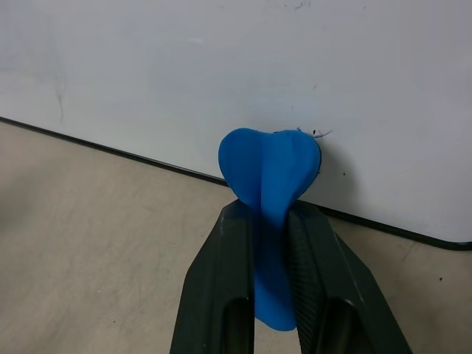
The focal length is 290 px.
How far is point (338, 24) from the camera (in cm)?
8.0
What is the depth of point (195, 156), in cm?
14.0
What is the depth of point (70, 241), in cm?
14.8
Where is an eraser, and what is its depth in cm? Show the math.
Location: (270, 173)
Edge pixels: (265, 323), (270, 132)
Size in pixels = √((270 - 265)² + (323 - 132)²) = 191 px
Real size ≈ 6.3 cm
Distance from the camera = focal length · real size / size in pixels = 290 · 6.3 / 191 = 9.6 cm
